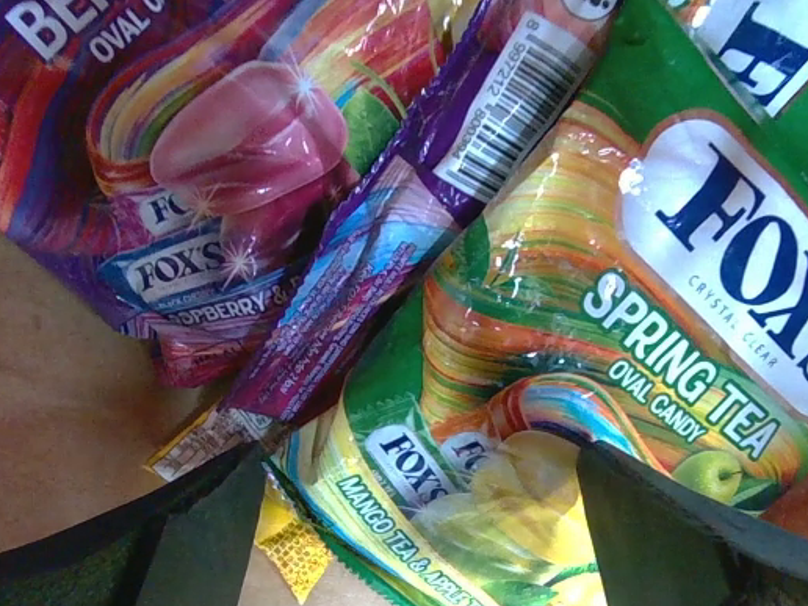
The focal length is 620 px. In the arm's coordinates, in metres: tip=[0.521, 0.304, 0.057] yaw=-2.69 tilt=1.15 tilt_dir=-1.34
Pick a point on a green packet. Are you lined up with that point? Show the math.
Green packet: pixel (660, 295)
Going straight down, the gripper lands at: (420, 453)
Error right in the image ≈ 0.038 m
Error up in the image ≈ 0.033 m
Image right, in the arm's axes = (cos(yaw), sin(yaw)) = (cos(-2.69), sin(-2.69)) = (-0.900, -0.436)
Image up, in the arm's axes = (-sin(yaw), cos(yaw)) = (0.436, -0.900)
Move = error right * image right + error up * image up = 0.038 * (-0.900, -0.436) + 0.033 * (0.436, -0.900) = (-0.020, -0.046) m
Target = tip + move = (0.521, 0.304) + (-0.020, -0.046) = (0.501, 0.258) m
Length of the move = sqrt((-0.020)^2 + (-0.046)^2) = 0.050 m
Lined up (within 0.02 m)? 0.050 >= 0.02, so no
